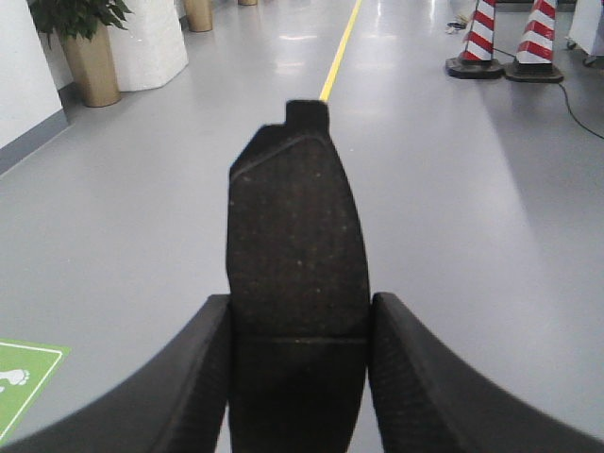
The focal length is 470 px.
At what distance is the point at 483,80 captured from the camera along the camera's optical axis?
10.626 ft

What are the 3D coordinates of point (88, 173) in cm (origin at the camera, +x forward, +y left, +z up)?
(234.6, 106.7, 19.6)

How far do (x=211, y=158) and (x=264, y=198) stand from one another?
7.649 feet

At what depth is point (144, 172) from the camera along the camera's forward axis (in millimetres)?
2323

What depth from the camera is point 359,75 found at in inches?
135.35

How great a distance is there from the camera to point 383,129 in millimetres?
2634

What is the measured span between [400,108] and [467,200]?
3.500 feet

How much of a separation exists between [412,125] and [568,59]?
5.832 feet

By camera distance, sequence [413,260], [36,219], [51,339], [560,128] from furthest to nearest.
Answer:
[560,128]
[36,219]
[413,260]
[51,339]

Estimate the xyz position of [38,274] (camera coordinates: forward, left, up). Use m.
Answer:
(1.716, 0.960, -0.225)

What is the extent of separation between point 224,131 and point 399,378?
8.792 ft

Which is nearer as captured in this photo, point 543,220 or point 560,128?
point 543,220

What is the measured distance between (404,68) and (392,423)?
368.9cm

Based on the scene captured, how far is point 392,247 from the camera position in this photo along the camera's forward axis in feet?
5.771

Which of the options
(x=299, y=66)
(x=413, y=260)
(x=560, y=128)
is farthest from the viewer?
(x=299, y=66)

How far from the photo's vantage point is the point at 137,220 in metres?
1.974

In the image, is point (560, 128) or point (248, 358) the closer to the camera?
point (248, 358)

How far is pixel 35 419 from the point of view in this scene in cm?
122.8

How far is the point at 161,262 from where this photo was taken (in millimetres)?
1733

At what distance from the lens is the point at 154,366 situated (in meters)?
0.082

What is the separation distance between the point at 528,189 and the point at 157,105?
2270 millimetres

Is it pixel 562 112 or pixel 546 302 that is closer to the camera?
pixel 546 302

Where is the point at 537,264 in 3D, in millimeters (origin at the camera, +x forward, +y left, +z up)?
(1656, -828, -184)
